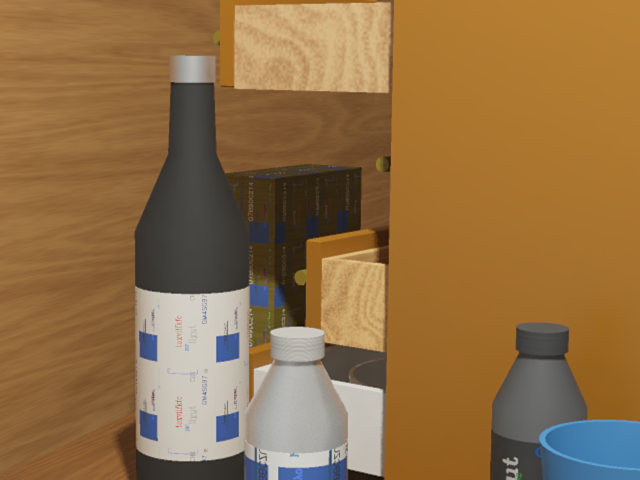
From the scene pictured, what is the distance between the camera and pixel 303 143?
150.2 cm

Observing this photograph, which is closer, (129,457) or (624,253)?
(624,253)

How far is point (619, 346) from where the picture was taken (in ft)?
2.48

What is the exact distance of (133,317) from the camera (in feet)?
3.83

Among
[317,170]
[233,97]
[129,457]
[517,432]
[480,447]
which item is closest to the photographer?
[517,432]

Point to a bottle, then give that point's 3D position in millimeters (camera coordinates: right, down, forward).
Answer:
[533, 401], at (119, 90, 718)

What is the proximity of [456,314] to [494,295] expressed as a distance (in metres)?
0.03

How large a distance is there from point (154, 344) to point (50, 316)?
0.784ft

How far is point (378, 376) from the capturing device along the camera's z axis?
1.01 metres

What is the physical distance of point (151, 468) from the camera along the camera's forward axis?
0.84 m

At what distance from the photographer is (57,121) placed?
3.394 feet

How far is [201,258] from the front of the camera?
2.686 feet

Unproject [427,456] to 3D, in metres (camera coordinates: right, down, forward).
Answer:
(0.070, 0.142, 0.841)

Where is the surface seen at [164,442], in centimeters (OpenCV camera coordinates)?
(-10.1, 13.2, 83.7)

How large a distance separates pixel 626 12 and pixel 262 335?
47.6cm

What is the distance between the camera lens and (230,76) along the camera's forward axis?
930 millimetres

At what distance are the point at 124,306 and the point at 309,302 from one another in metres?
0.29

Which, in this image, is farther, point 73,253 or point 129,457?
point 73,253
